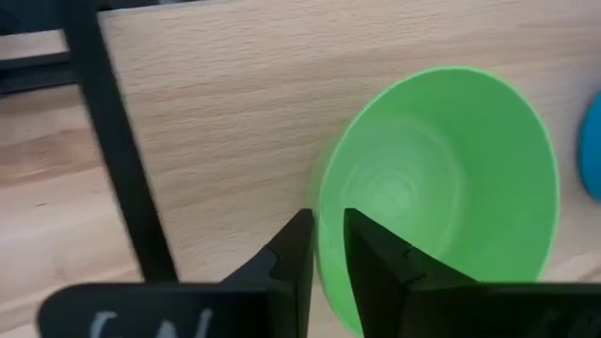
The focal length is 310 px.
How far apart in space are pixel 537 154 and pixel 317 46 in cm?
11.4

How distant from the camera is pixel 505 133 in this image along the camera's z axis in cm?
14.3

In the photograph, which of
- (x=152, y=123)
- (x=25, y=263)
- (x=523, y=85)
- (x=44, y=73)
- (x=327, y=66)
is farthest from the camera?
(x=25, y=263)

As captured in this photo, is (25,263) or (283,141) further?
(25,263)

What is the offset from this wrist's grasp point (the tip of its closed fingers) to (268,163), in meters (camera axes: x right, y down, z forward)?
(-0.026, -0.023, 0.031)

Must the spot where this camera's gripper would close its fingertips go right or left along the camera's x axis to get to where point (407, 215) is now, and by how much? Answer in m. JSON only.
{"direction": "right", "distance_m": 0.045}

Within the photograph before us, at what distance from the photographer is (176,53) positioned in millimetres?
124

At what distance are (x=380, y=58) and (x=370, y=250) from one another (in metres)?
0.11

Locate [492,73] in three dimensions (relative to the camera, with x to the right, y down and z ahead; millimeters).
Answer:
(109, -57, 174)

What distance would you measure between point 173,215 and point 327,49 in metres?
0.10

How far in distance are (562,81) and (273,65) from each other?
0.607 feet

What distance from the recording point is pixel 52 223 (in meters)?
0.24

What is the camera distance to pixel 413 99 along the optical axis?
14.0cm

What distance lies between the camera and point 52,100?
234 millimetres

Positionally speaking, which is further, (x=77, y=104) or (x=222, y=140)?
(x=77, y=104)

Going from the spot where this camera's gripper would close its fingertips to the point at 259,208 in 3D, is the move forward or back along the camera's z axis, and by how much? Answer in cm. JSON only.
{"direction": "forward", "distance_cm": 3.1}

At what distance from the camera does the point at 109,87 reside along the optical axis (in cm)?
9.3

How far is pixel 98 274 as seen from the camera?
0.26 metres

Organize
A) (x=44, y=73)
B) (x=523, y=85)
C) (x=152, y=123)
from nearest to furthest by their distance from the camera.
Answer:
(x=152, y=123) < (x=523, y=85) < (x=44, y=73)

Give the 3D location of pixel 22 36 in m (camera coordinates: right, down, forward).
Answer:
(-0.204, -0.099, 0.220)

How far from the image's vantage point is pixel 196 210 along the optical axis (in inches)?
5.22

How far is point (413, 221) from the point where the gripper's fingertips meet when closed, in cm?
7.3

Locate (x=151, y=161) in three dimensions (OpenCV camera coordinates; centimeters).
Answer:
(-6.3, -0.5, 12.5)

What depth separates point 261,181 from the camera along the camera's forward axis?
14.0 cm

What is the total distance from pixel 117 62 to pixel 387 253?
121mm

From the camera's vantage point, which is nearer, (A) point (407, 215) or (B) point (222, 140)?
(B) point (222, 140)
